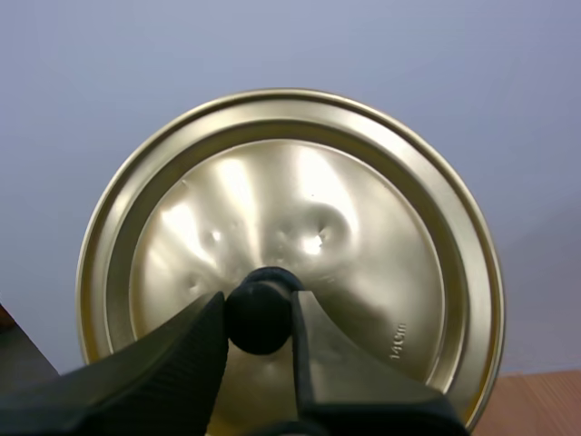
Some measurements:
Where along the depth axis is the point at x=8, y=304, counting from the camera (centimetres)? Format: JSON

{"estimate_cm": 47}

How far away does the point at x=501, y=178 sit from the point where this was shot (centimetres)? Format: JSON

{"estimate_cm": 39}

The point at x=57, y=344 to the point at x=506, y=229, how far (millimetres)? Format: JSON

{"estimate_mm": 639}

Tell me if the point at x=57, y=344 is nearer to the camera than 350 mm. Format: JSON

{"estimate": false}

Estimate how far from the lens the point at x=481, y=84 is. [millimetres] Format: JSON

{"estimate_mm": 342}

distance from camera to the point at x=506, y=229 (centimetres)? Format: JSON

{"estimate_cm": 42}

